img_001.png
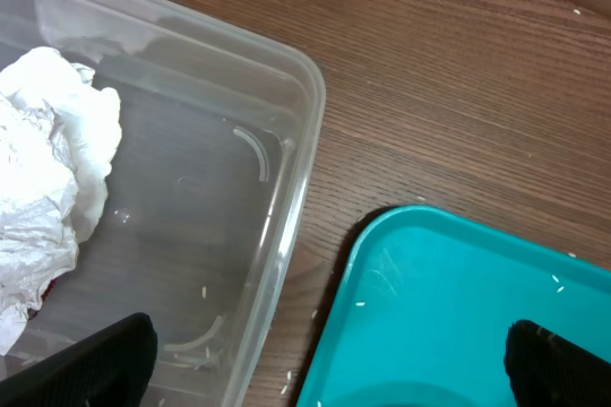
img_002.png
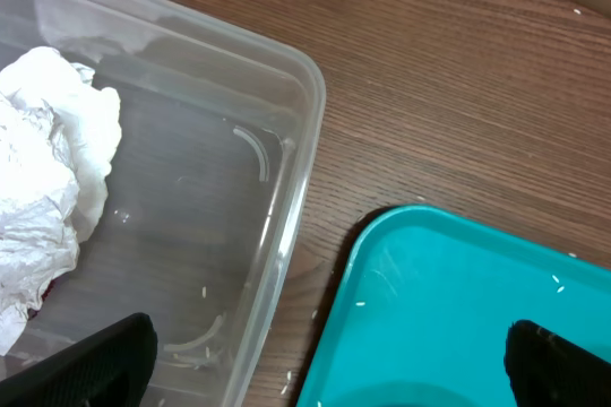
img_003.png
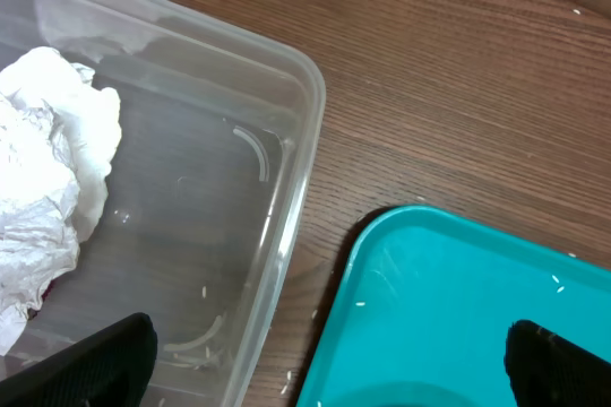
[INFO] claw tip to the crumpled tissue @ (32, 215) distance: 0.171 metres
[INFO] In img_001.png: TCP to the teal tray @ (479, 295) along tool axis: 0.138 metres
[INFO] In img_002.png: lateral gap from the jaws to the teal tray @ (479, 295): 0.106 metres right
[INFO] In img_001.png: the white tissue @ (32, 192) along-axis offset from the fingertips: 0.091 metres
